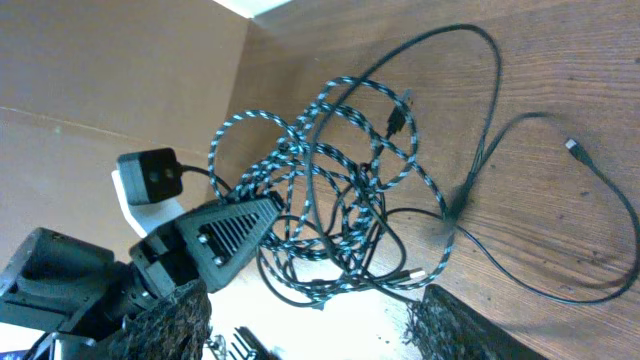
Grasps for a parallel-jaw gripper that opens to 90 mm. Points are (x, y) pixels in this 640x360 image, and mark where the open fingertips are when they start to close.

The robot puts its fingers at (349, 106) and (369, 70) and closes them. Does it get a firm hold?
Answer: Yes

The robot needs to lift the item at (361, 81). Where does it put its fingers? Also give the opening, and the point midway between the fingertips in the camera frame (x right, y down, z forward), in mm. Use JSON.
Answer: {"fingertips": [[349, 104], [368, 73]], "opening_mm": 58, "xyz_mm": [70, -151, 543]}

